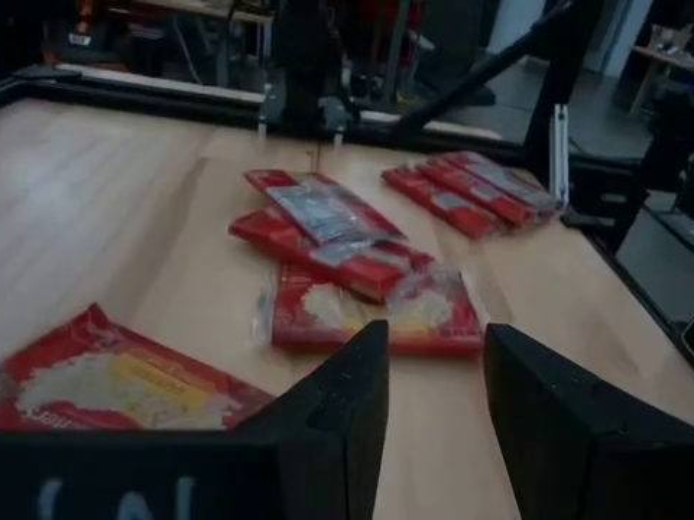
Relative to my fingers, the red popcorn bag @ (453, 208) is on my right.
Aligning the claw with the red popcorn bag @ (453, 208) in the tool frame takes 4.7 centimeters right and 6.5 centimeters down.
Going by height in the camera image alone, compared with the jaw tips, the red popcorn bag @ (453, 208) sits higher.
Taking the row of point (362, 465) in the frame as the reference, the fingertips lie above it.
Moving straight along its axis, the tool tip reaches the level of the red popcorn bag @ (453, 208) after 41.6 centimeters.
